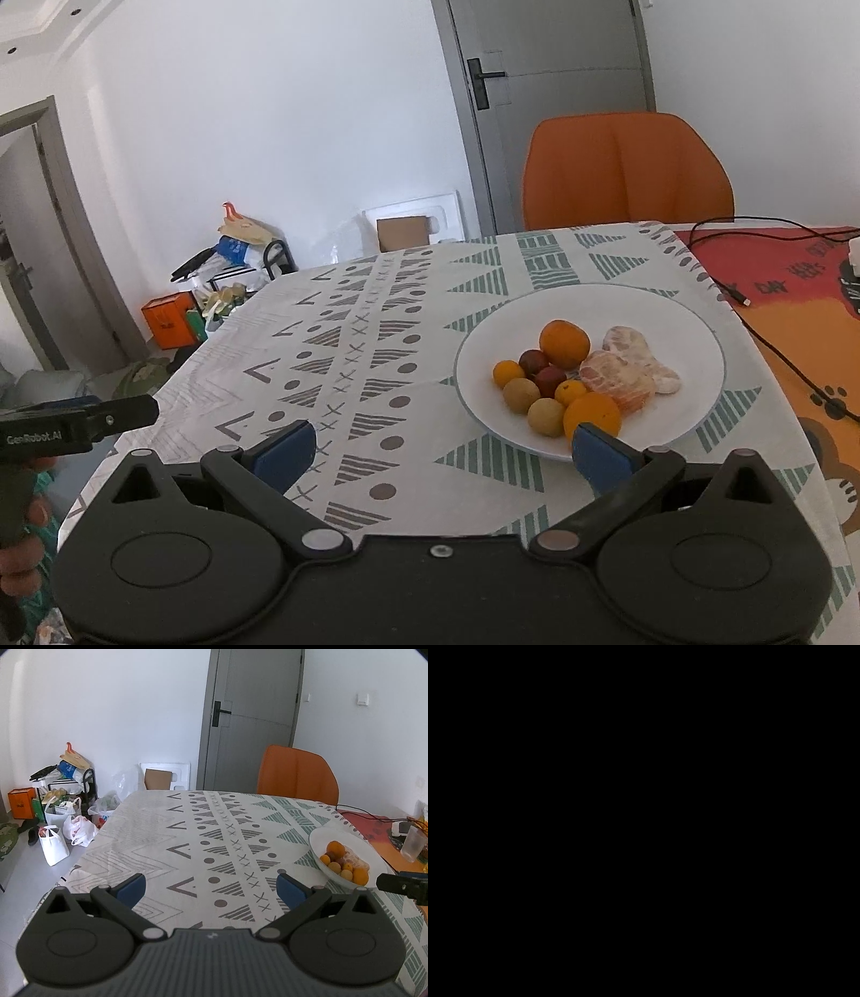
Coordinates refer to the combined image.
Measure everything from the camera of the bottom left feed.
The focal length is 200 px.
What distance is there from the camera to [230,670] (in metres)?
1.328

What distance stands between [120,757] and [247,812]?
5.130ft

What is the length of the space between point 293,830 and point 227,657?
1.681 m

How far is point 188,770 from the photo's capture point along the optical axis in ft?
5.756

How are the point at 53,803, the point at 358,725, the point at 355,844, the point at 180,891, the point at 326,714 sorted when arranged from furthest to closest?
the point at 53,803
the point at 326,714
the point at 358,725
the point at 355,844
the point at 180,891

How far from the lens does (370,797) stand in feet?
2.905

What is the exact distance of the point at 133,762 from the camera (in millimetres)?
1660

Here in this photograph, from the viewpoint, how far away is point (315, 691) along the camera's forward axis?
124.6 cm

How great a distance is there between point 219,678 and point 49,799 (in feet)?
6.163

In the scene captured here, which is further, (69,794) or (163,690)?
(69,794)

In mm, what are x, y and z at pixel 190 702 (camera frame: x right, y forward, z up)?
(-194, 1458, 1074)

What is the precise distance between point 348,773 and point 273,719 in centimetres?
91.2

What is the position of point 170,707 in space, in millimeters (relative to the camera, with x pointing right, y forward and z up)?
(-359, 1460, 1035)

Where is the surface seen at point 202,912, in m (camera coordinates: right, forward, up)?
(-0.014, 0.253, -0.115)

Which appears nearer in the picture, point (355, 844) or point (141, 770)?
point (355, 844)

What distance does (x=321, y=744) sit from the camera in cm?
130.9

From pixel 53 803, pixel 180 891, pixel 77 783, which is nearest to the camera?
pixel 180 891

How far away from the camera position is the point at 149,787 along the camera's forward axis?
5.708ft

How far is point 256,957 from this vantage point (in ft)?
0.156

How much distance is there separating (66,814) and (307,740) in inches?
84.41

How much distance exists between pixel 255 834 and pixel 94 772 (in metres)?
1.789

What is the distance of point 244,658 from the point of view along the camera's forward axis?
1.268 metres

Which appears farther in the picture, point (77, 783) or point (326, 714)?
point (77, 783)
